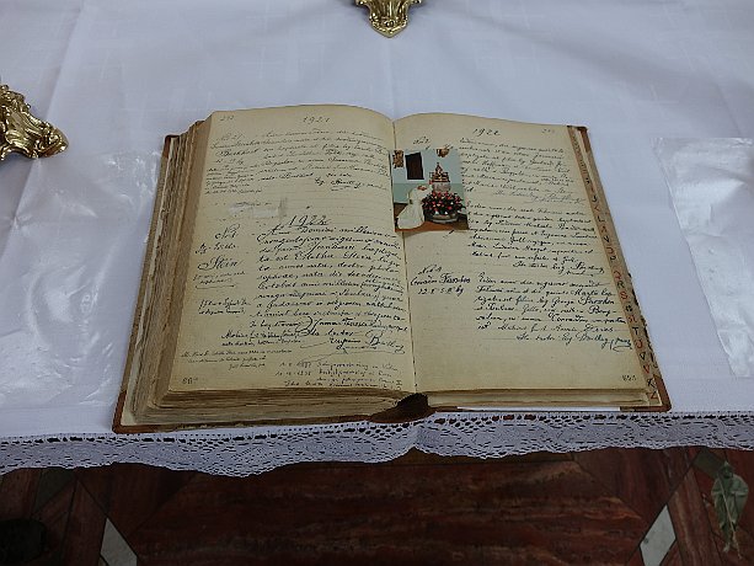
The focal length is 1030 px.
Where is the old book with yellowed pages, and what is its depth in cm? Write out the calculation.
Position in the image: (370, 288)
Edge pixels: (144, 273), (626, 273)
Size in pixels = 626 − 144 = 482 px
Physical size ≈ 48.6 cm
Distance from the camera = focal length × physical size ÷ size in pixels = 1030 × 48.6 ÷ 482 = 103.9 cm
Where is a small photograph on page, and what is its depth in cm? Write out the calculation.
Position in the image: (428, 190)
Edge pixels: (416, 149), (439, 229)
Size in pixels = √((439 − 416)² + (229 − 149)²) = 83 px
Physical size ≈ 8.9 cm
Distance from the camera = focal length × physical size ÷ size in pixels = 1030 × 8.9 ÷ 83 = 110.4 cm
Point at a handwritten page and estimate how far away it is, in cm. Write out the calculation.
Position in the image: (295, 256)
Edge pixels: (285, 386), (305, 106)
Size in pixels = √((305 − 285)² + (386 − 106)²) = 281 px
Physical size ≈ 28.4 cm
Distance from the camera = focal length × physical size ÷ size in pixels = 1030 × 28.4 ÷ 281 = 104.1 cm
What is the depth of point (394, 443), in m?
1.032
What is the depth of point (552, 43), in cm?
131.0
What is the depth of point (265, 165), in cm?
111.0
